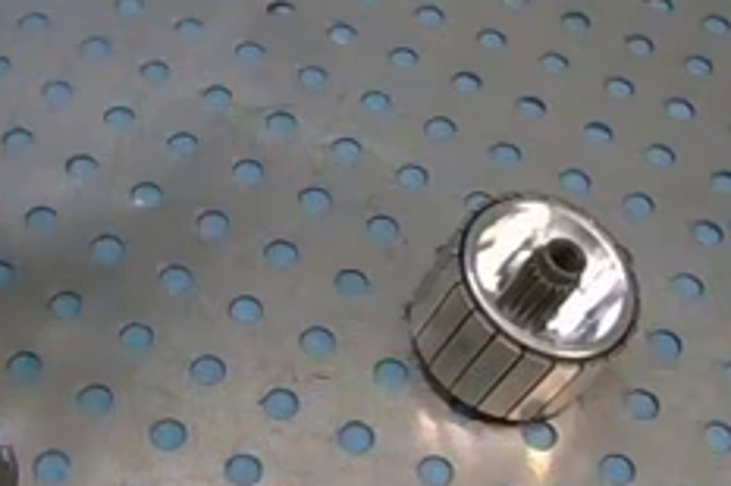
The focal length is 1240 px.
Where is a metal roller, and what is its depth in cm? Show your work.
Position in the image: (522, 308)
Endpoints: (447, 398), (595, 223)
Size in pixels = sqrt((595 - 447)**2 + (398 - 223)**2) = 229 px
Actual size ~ 4.1 cm
Depth = focal length * actual size / size in pixels = 1240 * 4.1 / 229 = 22.2 cm
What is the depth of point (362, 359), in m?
0.23
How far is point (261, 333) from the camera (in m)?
0.23
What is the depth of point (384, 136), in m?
0.26
